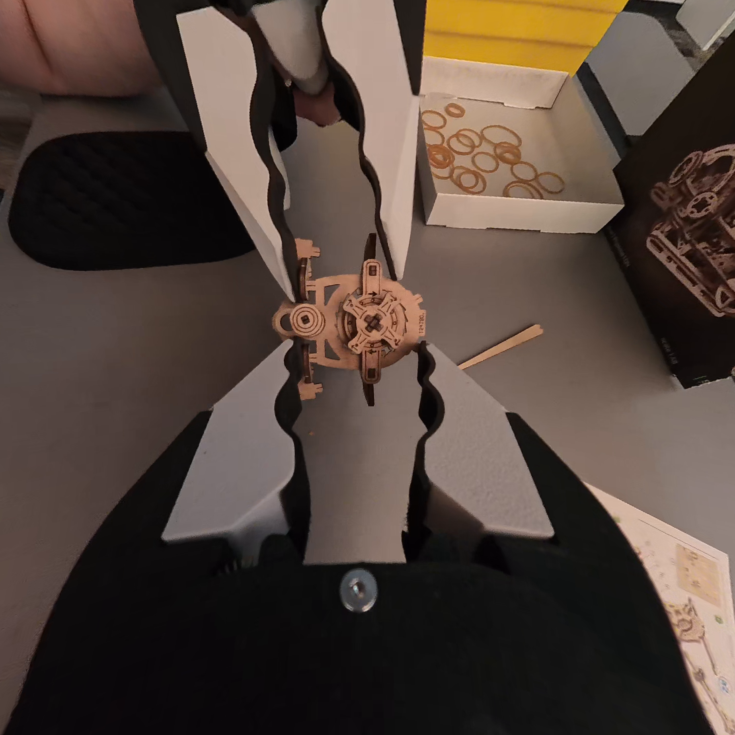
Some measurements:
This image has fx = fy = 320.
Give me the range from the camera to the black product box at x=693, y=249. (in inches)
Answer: around 9.4 in
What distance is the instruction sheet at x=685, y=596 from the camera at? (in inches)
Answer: around 7.9 in
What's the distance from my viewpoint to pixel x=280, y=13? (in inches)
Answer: around 4.9 in
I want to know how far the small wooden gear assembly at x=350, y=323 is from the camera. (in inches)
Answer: around 5.6 in
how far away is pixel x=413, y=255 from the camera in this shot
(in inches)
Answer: around 10.8 in
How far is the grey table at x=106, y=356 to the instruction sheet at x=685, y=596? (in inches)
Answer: around 15.8 in
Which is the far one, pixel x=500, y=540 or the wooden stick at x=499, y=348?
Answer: the wooden stick at x=499, y=348
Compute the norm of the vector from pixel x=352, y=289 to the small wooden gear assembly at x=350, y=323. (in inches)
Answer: around 0.6 in
